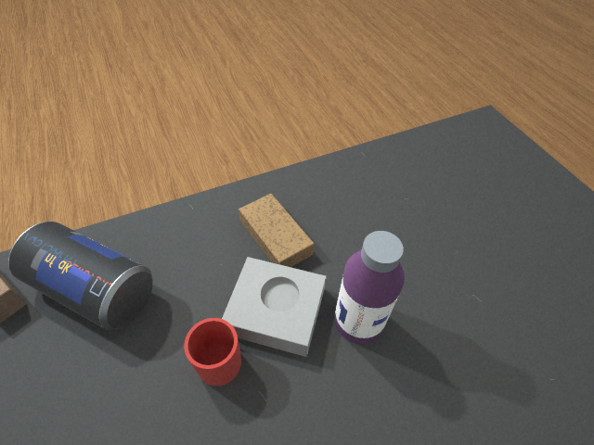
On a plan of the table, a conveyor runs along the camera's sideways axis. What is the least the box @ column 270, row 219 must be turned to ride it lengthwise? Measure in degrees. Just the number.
56
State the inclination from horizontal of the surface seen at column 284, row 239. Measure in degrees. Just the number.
0
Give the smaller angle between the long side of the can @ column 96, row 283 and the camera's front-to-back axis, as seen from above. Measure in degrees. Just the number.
64
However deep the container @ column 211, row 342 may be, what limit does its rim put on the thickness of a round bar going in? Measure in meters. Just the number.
0.038
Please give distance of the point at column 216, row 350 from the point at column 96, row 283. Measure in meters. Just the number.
0.124
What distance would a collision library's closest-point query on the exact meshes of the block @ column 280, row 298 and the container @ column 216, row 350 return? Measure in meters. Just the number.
0.006
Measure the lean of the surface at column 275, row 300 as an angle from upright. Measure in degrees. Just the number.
90
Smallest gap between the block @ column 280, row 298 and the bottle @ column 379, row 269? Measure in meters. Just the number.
0.017
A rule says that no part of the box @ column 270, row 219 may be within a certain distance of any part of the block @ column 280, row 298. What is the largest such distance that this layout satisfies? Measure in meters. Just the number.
0.005
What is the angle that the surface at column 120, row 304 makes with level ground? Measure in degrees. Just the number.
90
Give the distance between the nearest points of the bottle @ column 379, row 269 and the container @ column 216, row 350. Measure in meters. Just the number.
0.096
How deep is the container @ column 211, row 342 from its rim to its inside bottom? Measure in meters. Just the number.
0.048
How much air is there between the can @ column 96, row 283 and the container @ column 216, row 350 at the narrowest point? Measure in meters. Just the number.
0.074
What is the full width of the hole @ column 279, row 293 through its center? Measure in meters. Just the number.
0.038
